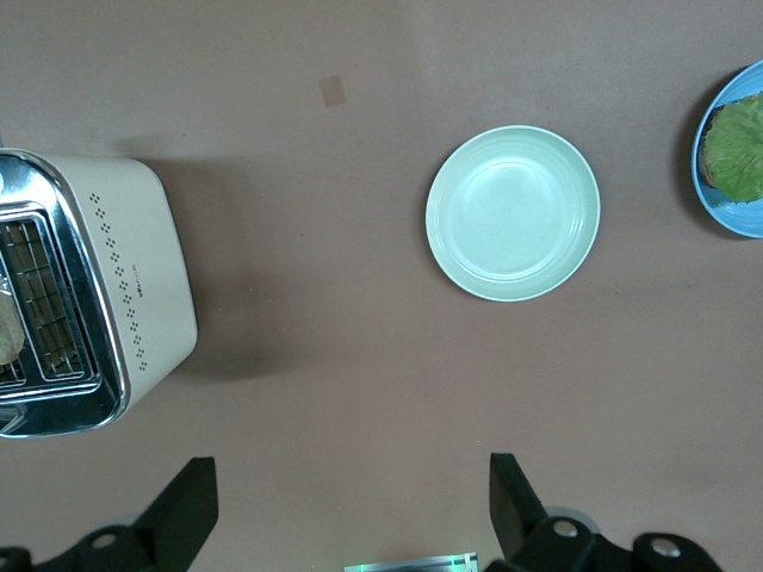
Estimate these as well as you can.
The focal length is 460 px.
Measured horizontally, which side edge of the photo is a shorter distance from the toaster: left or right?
left
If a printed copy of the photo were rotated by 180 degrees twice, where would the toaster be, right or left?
left
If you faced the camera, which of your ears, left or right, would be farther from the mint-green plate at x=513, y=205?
right
